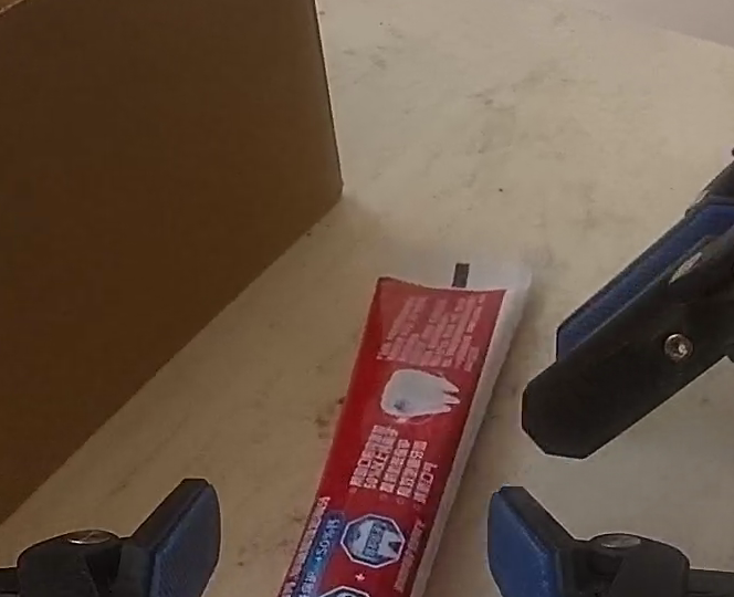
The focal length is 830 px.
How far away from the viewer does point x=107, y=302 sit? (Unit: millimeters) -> Approximately 193mm
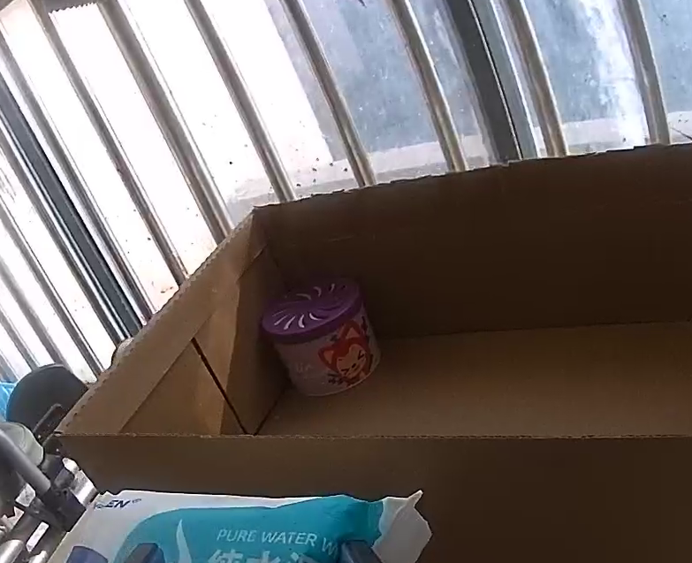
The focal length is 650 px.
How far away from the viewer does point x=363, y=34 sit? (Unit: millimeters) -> Approximately 745mm
